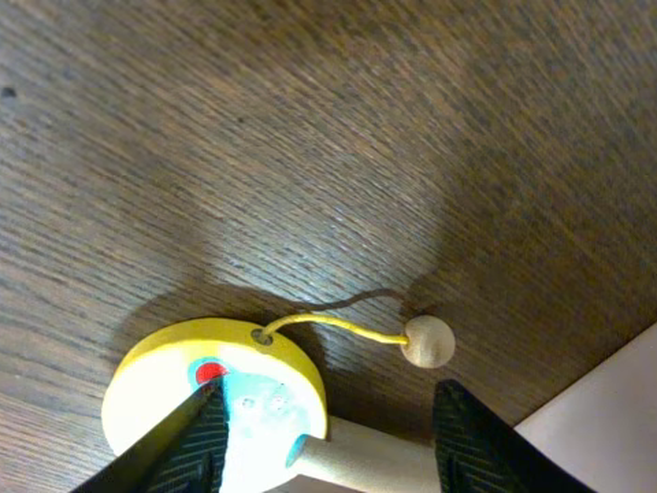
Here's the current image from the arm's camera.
Operator: Estimate the distance between the camera and the surface at (444, 269). In mm, please.
Robot: 96 mm
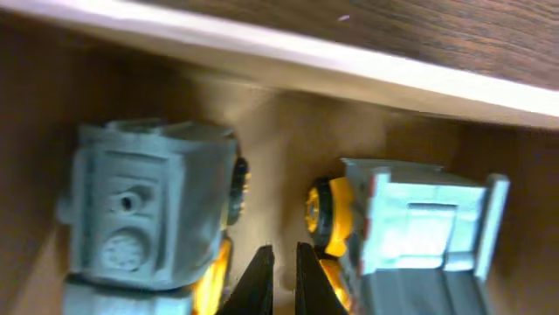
Operator: Estimate the distance between the camera and the surface at (222, 98). In mm, please.
Robot: 147 mm
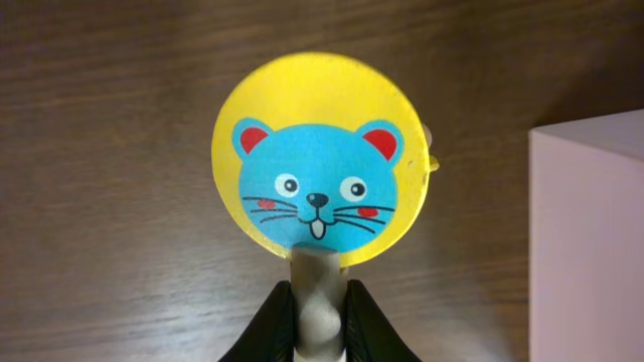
Operator: Estimate the distance between the camera and the surface at (199, 48). In mm, please.
Robot: 168 mm
